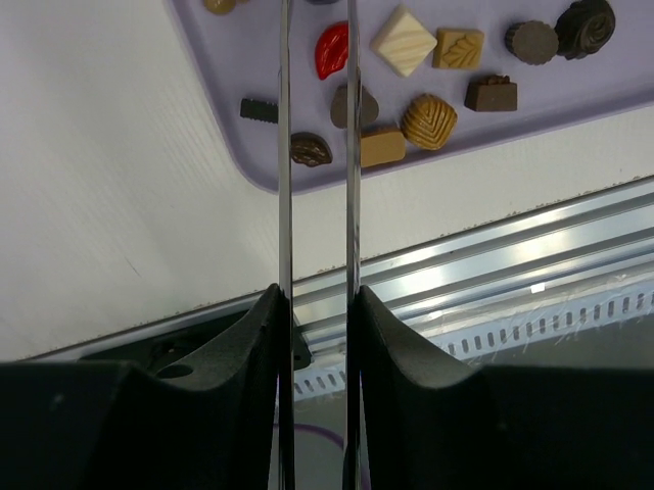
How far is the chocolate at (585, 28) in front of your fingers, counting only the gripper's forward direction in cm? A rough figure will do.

13

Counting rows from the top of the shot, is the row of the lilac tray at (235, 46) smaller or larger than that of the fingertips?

smaller

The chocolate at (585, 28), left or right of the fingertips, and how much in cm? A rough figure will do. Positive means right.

14

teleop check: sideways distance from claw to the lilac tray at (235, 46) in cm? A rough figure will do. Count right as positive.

-5

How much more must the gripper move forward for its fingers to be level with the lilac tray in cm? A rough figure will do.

14

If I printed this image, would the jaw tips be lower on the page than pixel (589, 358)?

no

